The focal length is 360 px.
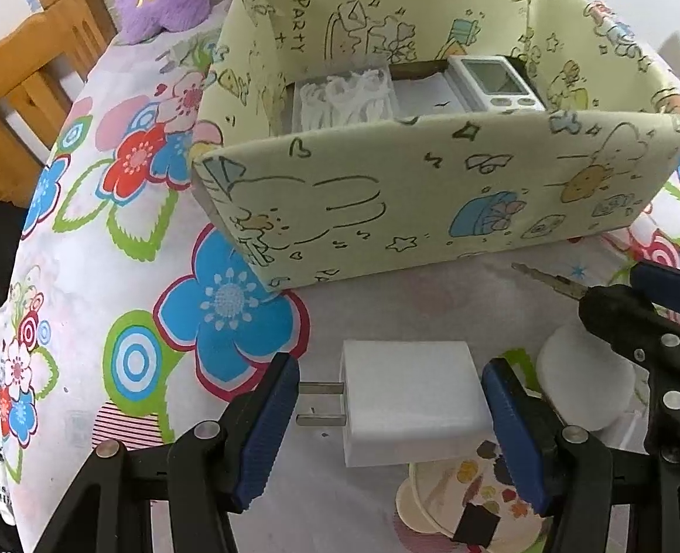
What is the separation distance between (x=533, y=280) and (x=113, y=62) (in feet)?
1.541

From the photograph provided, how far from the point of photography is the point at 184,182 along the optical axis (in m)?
0.213

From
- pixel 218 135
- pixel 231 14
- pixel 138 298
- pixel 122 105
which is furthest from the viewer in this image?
pixel 122 105

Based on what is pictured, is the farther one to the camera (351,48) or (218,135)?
(351,48)

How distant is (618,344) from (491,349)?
0.066 m

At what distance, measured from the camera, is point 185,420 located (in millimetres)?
157

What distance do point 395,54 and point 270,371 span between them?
0.673 feet

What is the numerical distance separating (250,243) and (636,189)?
167mm

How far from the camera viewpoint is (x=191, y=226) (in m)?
0.199

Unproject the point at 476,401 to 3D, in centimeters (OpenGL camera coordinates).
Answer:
(4.1, -3.9, -10.1)

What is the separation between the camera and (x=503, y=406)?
0.089 meters

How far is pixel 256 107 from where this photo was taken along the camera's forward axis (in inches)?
5.30

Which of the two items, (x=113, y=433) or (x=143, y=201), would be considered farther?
(x=143, y=201)

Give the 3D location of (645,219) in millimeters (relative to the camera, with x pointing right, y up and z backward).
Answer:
(200, 37, -173)

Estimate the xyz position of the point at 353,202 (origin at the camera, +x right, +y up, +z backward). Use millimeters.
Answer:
(4, 23, -111)

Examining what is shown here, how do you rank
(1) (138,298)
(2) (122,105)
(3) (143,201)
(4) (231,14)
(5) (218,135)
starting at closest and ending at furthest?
1. (5) (218,135)
2. (4) (231,14)
3. (1) (138,298)
4. (3) (143,201)
5. (2) (122,105)

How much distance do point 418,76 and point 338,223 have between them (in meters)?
0.163

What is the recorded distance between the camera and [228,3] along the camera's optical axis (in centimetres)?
32.4

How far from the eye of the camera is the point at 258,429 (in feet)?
0.267

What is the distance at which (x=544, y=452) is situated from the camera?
0.205 ft

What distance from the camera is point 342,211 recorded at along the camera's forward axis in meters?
0.115

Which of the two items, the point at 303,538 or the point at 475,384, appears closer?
the point at 475,384

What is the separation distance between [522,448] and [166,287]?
18.5 centimetres
